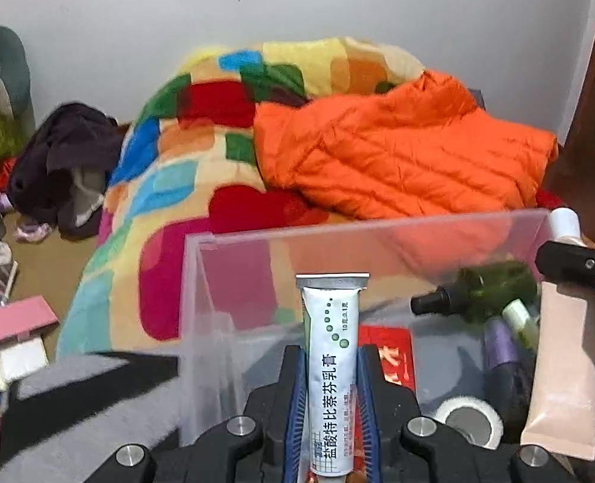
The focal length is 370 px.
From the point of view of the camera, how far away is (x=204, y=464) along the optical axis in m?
0.064

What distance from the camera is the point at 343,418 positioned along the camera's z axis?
110 millimetres

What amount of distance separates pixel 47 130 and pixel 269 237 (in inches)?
34.45

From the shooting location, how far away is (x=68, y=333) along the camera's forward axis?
14.68 inches

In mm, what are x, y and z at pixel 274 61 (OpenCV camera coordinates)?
(-59, -409, 763)

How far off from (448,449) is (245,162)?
586 mm

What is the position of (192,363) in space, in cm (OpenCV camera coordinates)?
(-4.1, 4.6, 13.2)

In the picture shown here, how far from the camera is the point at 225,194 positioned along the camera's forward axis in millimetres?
504

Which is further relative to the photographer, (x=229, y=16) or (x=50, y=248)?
(x=229, y=16)

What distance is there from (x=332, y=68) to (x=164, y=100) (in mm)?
374

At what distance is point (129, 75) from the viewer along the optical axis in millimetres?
1400

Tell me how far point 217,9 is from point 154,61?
351 millimetres

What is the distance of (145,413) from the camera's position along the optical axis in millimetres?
182

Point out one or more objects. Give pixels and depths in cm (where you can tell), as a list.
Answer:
- red packet [386,349]
- multicoloured patchwork blanket [191,165]: 58.6 cm
- dark green glass bottle [501,285]
- white ointment tube [331,356]: 11.5 cm
- clear plastic bin [208,296]

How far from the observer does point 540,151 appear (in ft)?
1.522

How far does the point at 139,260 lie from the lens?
0.397m

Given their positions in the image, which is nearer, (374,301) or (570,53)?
(374,301)

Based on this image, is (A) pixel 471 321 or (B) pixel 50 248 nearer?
(A) pixel 471 321
